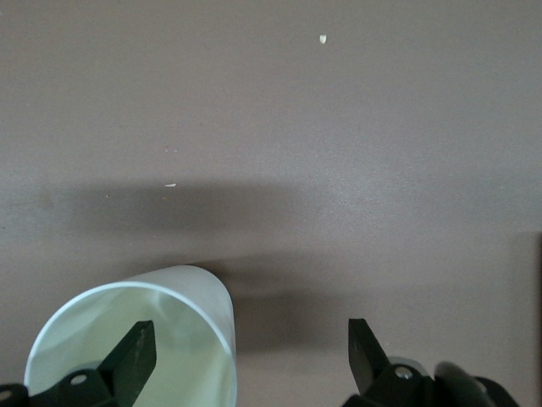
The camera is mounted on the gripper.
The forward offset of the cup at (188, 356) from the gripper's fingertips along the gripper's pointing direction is 3cm.
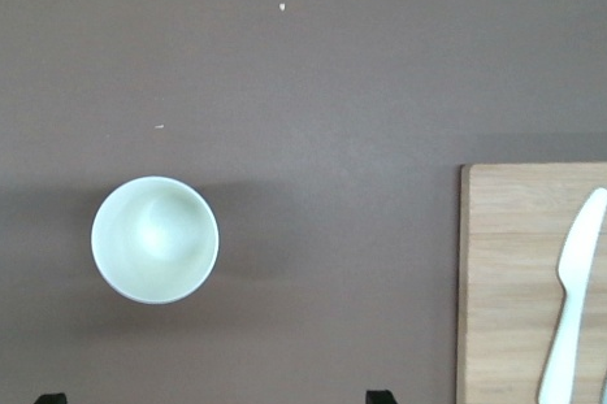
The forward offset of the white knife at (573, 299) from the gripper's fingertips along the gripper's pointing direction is 20cm.
